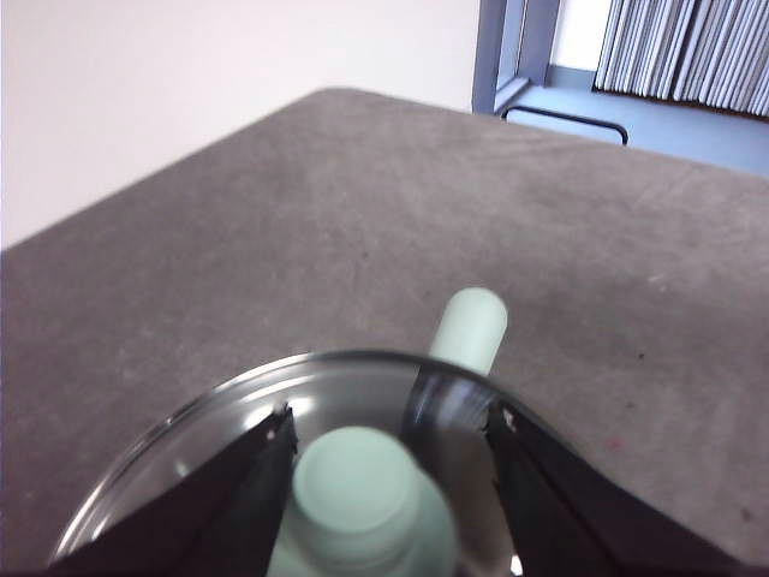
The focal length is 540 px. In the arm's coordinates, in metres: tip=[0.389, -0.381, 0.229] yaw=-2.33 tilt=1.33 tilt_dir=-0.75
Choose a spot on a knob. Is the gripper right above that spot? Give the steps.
Knob: pixel (362, 493)
Spot straight below the gripper: (399, 440)
Offset right in the picture ≈ -0.008 m
Offset up in the picture ≈ -0.013 m
Picture right, in the arm's axes = (cos(yaw), sin(yaw)) = (cos(-2.33), sin(-2.33)) = (-0.688, -0.725)
Picture up, in the arm's axes = (-sin(yaw), cos(yaw)) = (0.725, -0.688)
Move = offset right × picture right + offset up × picture up = -0.008 × (-0.688, -0.725) + (-0.013) × (0.725, -0.688) = (-0.004, 0.015) m
New position = tip + move = (0.389, -0.381) + (-0.004, 0.015) = (0.385, -0.366) m
Distance to move = √((-0.004)² + 0.015²) = 0.016 m
Lined up (within 0.02 m)? 0.016 < 0.02, so yes
